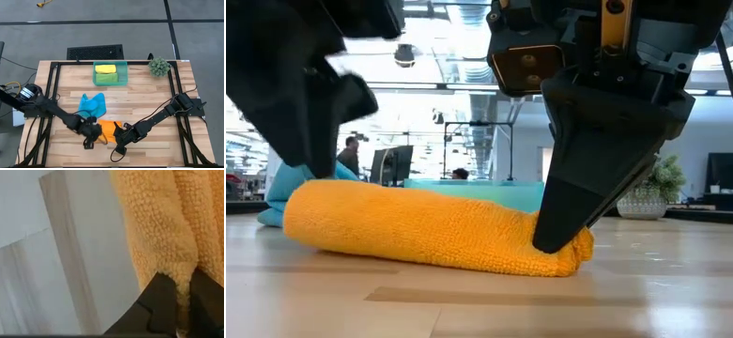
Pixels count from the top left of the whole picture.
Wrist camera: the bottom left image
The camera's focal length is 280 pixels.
Input: What's the depth to the orange towel @ x=173, y=257?
Output: 9.9 cm or so.
Input: How far from the surface at x=198, y=191 is the orange towel @ x=173, y=257?
Output: Best guess: 2.9 cm.
Input: Say the depth of the surface at x=198, y=322.
Output: Depth: 7.4 cm.
Input: From the camera, how far is the surface at x=158, y=323?
Output: The surface at x=158, y=323 sits about 6.4 cm away.
Input: Depth reading at the surface at x=10, y=188?
Output: 14.3 cm or so.
Input: farther from camera: the surface at x=72, y=241 than the surface at x=198, y=191?
Output: yep
